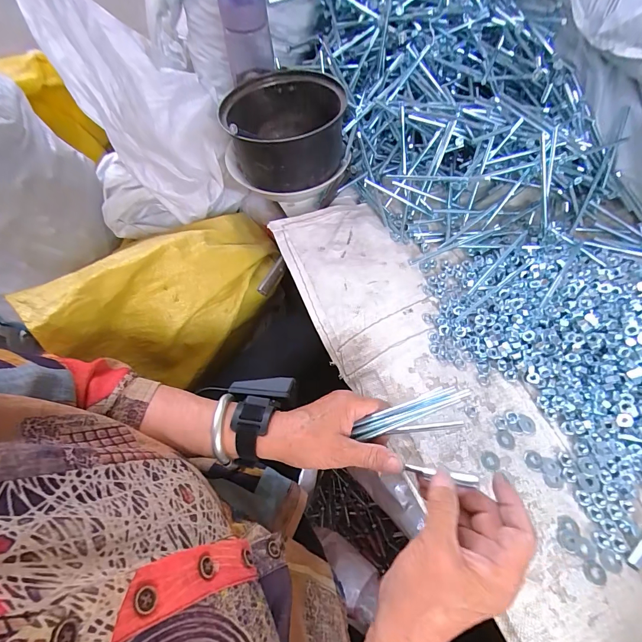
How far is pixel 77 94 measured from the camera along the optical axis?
446 mm

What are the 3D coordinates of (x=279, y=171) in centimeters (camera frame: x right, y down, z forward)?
(-5.3, -19.3, 44.5)

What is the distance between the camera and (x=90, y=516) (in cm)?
20.4

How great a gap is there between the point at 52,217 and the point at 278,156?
1.010ft

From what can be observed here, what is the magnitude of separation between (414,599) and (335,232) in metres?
0.413

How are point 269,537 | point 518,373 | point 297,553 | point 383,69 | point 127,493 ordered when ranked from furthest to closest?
point 383,69 > point 518,373 > point 297,553 > point 269,537 > point 127,493

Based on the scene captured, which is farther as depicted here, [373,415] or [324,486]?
[324,486]

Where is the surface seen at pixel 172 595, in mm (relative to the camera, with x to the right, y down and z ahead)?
(-86, 159, 199)

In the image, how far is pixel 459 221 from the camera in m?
0.517

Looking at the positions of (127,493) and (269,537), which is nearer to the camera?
(127,493)

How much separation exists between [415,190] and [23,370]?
1.631 ft

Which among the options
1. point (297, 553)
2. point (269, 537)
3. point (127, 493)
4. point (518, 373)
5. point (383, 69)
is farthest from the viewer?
point (383, 69)

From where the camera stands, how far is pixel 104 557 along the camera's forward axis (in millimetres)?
197

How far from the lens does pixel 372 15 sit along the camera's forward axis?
43.8cm

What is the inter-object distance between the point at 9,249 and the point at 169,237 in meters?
0.192

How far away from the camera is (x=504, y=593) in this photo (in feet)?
0.749

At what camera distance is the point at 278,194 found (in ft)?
1.577

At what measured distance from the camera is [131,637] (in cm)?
17.6

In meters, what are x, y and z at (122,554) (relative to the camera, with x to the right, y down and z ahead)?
(-0.118, 0.138, 0.205)

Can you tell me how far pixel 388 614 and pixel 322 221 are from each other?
0.438m

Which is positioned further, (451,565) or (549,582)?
(549,582)

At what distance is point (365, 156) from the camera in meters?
0.512

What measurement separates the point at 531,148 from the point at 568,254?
0.494 ft
